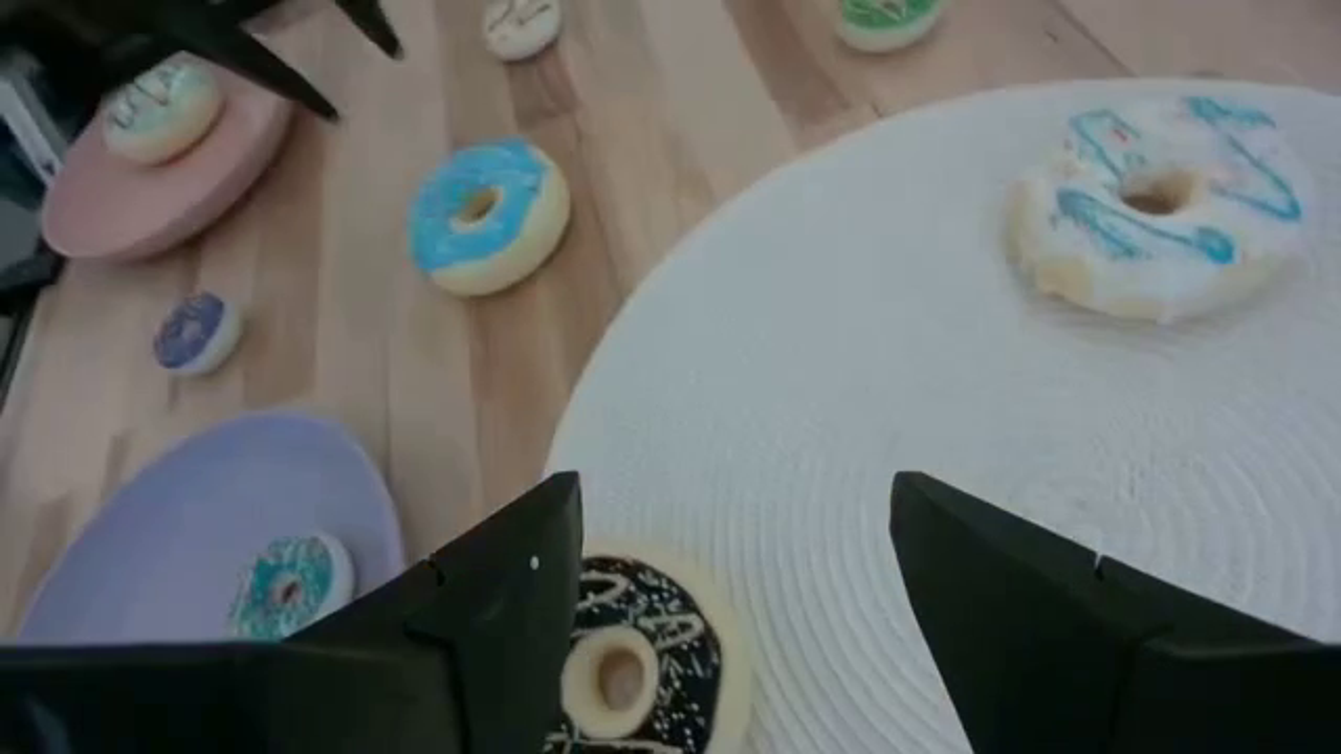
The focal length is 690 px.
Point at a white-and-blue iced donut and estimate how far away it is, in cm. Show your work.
Pixel: (491, 206)
Opposite edges: (429, 276), (548, 157)
Size in the image = √((548 - 429)² + (276 - 157)²) = 168 px
True size ≈ 7.8 cm
Depth = focal length · true size / size in the image = 690 · 7.8 / 168 = 32.0 cm
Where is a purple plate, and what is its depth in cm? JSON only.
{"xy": [273, 478], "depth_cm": 30.8}
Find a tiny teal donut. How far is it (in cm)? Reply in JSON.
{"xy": [296, 589], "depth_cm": 26.5}
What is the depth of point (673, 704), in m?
0.192
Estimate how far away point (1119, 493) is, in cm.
20.6
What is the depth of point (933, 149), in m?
0.284
